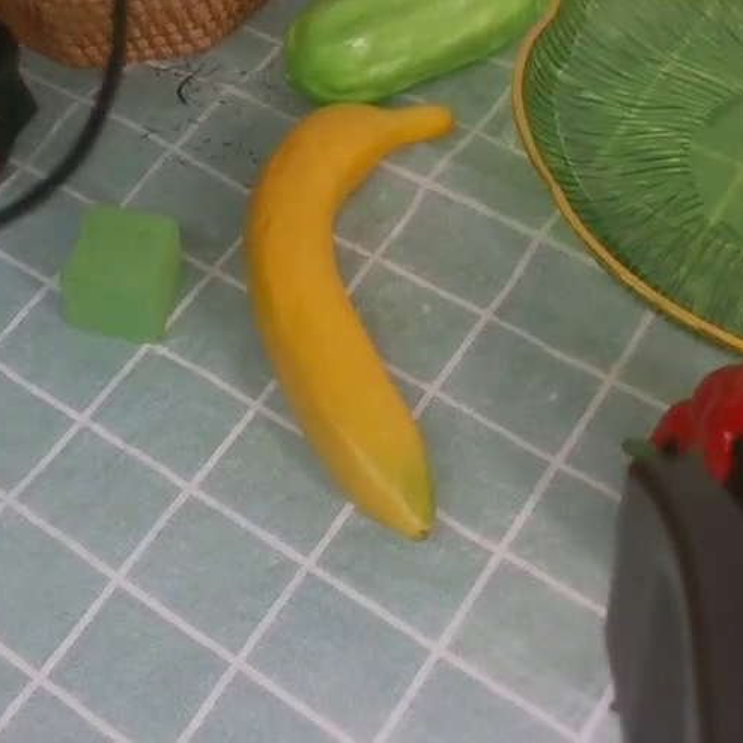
Operator: Where along the depth axis is the yellow banana, counting from the camera? Answer in inches. No need to be exact. Answer in JSON.
Robot: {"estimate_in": 18}
Operator: Estimate the distance that separates the yellow banana at (354, 418) and the green cube at (121, 275). Answer in inches. No need to be exact. Answer in JSON.
Robot: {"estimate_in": 4}
Operator: 4 in wide hole, the green cube pass or not
Answer in JSON.
Robot: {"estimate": true}
